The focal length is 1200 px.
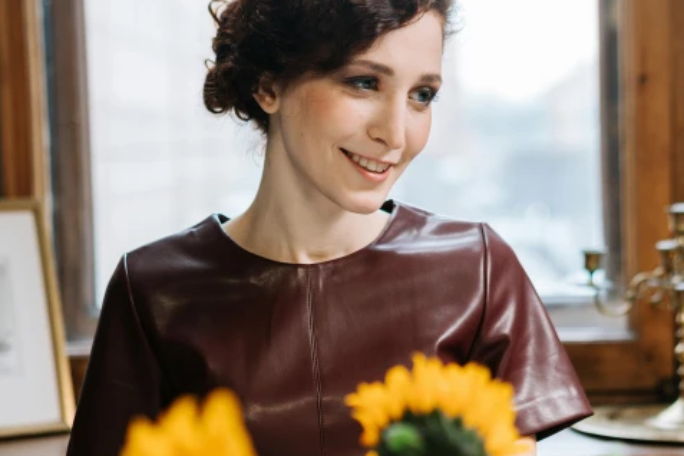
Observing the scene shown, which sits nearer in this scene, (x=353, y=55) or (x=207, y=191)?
(x=353, y=55)

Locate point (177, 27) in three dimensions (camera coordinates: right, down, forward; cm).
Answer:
(-29, -35, 211)

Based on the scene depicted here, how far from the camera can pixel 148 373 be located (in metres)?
1.46

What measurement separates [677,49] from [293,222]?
84 centimetres

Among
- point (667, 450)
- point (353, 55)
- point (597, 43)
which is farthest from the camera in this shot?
point (597, 43)

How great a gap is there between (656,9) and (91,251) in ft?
3.42

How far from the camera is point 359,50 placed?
4.38 feet

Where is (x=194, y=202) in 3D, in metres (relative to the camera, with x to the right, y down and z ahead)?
(-0.26, -0.04, 2.11)

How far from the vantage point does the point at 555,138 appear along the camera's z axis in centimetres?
207

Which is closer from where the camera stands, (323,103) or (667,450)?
(323,103)

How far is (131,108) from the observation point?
211 cm

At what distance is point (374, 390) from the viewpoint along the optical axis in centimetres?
69

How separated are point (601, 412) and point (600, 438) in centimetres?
14

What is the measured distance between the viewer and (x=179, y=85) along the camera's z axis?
2.11 metres

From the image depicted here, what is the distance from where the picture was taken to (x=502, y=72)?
6.84 ft

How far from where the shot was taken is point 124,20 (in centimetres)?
211

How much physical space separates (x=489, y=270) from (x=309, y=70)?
0.34 meters

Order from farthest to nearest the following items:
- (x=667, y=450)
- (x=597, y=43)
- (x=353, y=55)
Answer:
(x=597, y=43), (x=667, y=450), (x=353, y=55)

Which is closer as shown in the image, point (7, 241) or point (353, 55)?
point (353, 55)

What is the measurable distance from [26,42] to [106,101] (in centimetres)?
17

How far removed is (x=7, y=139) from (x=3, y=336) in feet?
1.12

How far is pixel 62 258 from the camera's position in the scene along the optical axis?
2.09 meters

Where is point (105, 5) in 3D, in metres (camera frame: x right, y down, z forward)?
(-0.41, -0.39, 2.11)
